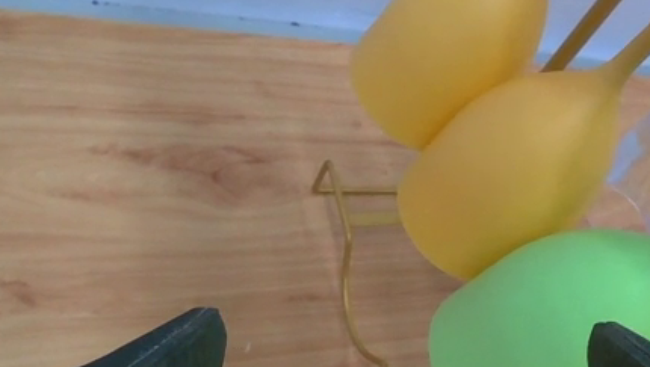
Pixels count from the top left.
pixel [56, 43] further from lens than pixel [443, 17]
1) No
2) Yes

2

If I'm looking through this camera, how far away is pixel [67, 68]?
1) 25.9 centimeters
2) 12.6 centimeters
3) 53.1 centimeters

3

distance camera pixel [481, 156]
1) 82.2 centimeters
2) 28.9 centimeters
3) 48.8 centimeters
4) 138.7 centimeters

2

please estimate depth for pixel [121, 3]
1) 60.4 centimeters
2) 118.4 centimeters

1

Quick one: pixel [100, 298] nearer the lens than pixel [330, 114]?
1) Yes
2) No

1

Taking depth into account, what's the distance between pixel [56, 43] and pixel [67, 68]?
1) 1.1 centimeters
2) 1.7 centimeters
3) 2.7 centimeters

3

